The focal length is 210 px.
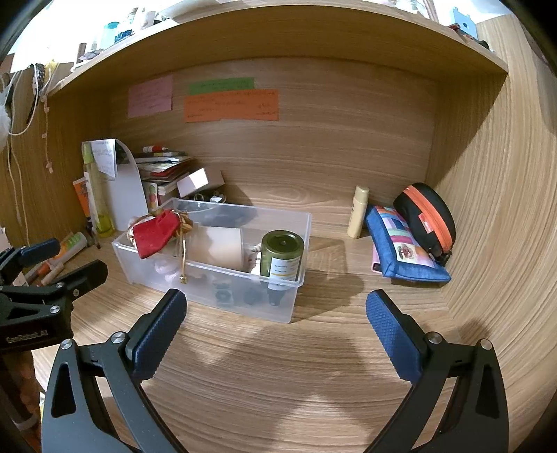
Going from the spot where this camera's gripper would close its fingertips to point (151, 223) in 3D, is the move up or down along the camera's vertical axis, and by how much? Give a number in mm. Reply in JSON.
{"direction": "up", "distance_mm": 47}

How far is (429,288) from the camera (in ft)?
0.93

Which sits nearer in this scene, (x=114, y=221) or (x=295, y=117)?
(x=295, y=117)

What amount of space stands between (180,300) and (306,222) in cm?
26.1

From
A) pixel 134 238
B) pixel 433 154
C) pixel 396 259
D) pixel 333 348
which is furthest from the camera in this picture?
pixel 433 154

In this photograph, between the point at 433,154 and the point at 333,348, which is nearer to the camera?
the point at 333,348

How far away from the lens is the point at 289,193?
444 mm

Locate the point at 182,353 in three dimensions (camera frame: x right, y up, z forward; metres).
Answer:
(-0.102, -0.133, 0.196)

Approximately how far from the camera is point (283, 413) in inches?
5.74

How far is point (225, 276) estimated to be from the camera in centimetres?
21.6

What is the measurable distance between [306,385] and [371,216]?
12.12 inches

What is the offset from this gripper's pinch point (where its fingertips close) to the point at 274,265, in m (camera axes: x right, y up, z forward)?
(-0.001, 0.005, 0.071)

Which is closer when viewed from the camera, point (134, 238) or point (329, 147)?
point (134, 238)

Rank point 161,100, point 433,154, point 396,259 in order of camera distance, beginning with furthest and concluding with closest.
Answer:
1. point 161,100
2. point 433,154
3. point 396,259

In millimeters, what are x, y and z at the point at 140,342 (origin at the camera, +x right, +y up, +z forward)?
(-49, -40, 60)

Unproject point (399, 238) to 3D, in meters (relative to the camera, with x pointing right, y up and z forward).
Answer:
(0.191, -0.009, 0.291)

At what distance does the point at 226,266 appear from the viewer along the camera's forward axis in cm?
24.2

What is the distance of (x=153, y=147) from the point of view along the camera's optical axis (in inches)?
16.54

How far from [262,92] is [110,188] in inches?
14.92

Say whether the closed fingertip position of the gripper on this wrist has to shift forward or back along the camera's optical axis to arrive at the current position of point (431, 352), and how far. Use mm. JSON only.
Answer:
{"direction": "back", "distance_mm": 76}

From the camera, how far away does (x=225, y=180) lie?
45.2 cm

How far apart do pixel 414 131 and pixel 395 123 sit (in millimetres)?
43

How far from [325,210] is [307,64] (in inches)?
11.88

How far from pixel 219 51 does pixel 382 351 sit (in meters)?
0.51

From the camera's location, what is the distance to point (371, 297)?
0.10 meters

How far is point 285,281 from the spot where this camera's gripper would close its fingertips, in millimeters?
76

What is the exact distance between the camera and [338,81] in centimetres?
31.4
